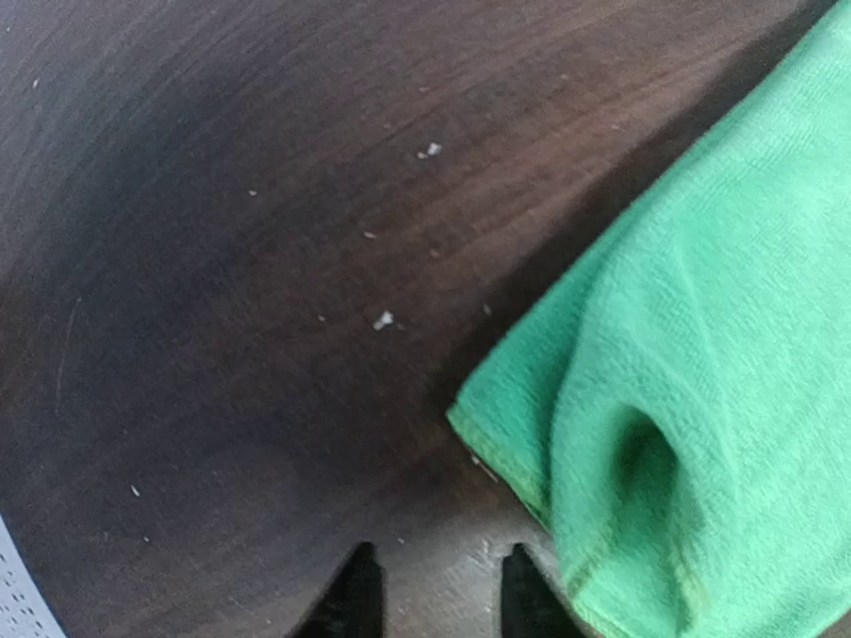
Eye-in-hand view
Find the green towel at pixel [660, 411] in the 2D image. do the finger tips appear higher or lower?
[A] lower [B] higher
A
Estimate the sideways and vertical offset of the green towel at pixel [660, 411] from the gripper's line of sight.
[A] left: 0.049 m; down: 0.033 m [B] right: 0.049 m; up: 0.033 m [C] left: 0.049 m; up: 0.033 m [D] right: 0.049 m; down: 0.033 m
B
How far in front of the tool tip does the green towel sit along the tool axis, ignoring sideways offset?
0.013 m
